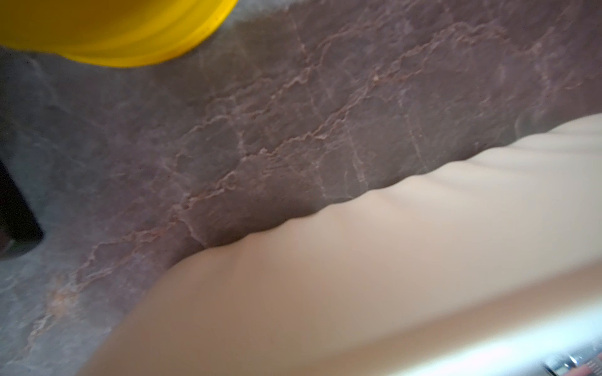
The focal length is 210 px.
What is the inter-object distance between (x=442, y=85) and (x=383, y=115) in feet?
0.08

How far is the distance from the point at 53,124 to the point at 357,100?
102 mm

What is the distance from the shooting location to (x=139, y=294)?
9.0cm

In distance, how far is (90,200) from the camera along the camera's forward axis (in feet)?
0.25

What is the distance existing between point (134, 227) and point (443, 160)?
123mm

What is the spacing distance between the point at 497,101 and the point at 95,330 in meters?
0.19

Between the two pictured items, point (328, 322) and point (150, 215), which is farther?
point (150, 215)

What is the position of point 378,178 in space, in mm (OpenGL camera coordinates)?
(32, 3, -84)

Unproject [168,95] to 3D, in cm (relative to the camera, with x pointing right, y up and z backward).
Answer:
(-4.3, 2.8, -6.9)

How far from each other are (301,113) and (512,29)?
0.08m

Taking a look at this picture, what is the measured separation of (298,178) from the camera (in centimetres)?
8.1

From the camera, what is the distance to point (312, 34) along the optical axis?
0.07 metres

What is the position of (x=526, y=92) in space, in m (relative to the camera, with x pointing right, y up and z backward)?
(0.087, 0.033, -0.080)

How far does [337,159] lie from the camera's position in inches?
3.15

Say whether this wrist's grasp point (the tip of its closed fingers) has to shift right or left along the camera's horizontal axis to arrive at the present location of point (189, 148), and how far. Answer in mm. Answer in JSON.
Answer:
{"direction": "left", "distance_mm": 38}

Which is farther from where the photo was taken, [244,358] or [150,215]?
[150,215]

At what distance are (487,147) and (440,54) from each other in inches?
1.58

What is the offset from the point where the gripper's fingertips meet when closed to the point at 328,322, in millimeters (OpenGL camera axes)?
(6, 22, 48)

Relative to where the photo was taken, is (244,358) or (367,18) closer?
(244,358)

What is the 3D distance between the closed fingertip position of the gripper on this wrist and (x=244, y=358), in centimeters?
5.3

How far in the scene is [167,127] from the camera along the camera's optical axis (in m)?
0.07

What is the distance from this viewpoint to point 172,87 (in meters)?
0.07

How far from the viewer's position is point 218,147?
0.246ft

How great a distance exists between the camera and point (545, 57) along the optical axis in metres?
0.08
